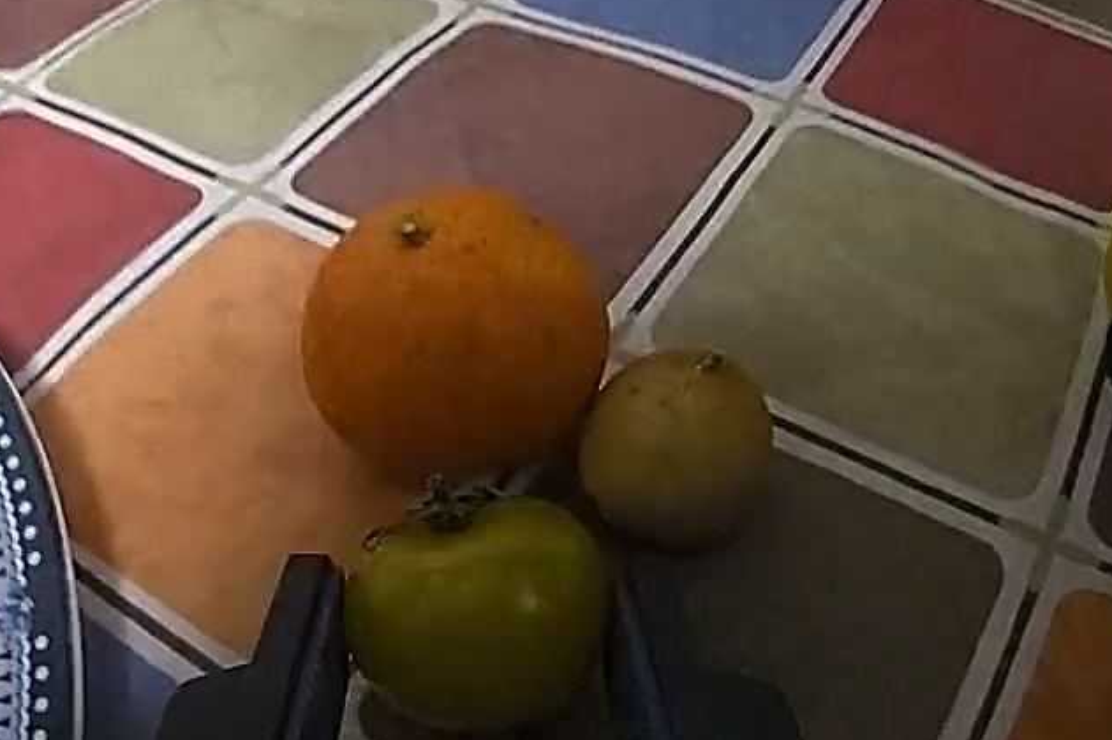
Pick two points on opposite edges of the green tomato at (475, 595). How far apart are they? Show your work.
Actual span ~ 2.9 cm
Edge pixels: (450, 735), (496, 488)
Span in pixels = sqrt((496 - 450)**2 + (735 - 488)**2) = 251 px
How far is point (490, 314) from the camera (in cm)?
13.8
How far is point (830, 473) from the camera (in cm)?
15.5
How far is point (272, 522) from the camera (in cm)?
15.3
